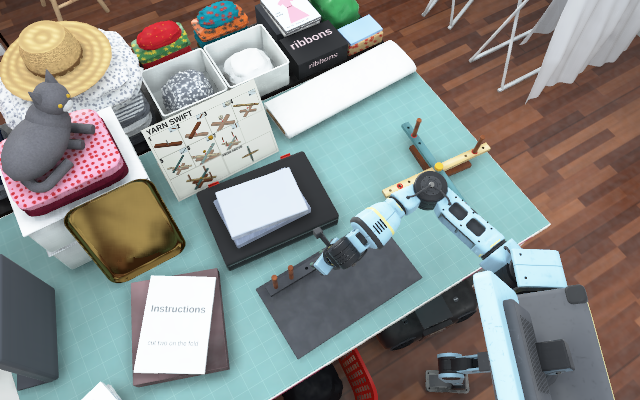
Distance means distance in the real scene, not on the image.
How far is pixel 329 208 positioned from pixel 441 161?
505mm

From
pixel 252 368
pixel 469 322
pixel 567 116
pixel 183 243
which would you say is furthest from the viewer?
pixel 567 116

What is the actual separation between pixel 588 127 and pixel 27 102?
2.897 metres

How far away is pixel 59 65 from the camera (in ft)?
5.066

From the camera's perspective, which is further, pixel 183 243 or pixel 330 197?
pixel 330 197

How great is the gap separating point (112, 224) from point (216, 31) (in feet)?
2.980

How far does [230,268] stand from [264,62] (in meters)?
0.859

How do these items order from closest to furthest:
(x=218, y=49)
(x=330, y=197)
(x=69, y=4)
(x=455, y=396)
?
(x=330, y=197) → (x=218, y=49) → (x=455, y=396) → (x=69, y=4)

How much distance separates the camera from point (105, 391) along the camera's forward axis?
1.393 metres

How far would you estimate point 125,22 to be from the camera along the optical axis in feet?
10.644

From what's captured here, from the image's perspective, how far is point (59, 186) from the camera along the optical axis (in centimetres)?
135.5

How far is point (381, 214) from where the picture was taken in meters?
1.370

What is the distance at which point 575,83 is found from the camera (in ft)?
10.186

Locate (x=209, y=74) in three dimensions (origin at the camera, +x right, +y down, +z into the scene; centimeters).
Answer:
(-46.0, -52.3, 204.8)

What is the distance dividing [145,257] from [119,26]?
2.189 meters

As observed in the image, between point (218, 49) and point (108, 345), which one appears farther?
point (218, 49)

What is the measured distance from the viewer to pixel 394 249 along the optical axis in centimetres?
171.9

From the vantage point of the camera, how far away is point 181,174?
5.714 ft

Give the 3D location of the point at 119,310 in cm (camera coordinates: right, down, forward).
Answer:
(-65.3, 36.0, 160.3)

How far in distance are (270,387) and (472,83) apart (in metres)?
2.327

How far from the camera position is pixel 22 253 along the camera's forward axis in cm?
168.3

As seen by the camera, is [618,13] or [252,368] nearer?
[252,368]

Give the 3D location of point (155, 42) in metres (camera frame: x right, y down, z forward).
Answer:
(-0.624, -0.598, 1.866)
